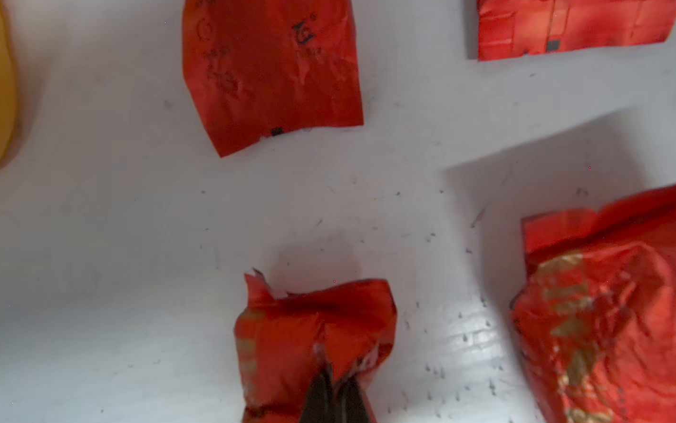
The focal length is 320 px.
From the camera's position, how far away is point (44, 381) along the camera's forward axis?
0.458ft

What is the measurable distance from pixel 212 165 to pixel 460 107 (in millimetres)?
91

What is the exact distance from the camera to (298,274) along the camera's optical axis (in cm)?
11.9

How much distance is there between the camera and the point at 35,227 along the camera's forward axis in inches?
5.27

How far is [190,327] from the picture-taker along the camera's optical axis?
0.13m

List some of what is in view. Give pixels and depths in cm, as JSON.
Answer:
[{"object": "crumpled tea bag", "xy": [308, 322], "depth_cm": 9.3}]

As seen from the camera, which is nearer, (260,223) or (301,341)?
(301,341)

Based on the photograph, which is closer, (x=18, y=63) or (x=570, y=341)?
(x=570, y=341)

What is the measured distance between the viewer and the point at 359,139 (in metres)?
0.11

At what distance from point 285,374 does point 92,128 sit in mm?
117

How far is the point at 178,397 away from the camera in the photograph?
131 millimetres

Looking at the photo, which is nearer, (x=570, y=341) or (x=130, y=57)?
(x=570, y=341)

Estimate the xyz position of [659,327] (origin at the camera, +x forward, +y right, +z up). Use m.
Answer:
(0.077, 0.077, -0.026)

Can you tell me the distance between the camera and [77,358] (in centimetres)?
13.6

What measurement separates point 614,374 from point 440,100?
8.6 centimetres

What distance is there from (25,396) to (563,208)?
0.749 ft

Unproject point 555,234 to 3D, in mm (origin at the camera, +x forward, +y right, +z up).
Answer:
(81, 54, -5)

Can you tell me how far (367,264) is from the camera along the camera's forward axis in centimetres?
11.5
